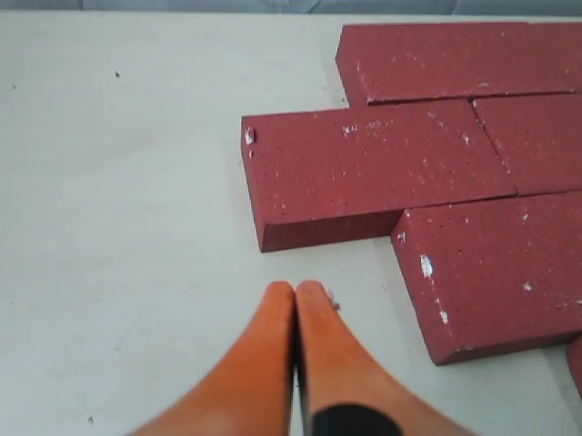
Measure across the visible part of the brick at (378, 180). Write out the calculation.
True size ≈ 12.7 cm
Endpoints: (369, 108), (386, 234)
Apparent size = √((386 - 369)² + (234 - 108)²) = 127 px
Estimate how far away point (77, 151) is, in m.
0.442
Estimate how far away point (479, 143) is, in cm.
44.0
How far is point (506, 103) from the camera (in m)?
0.473
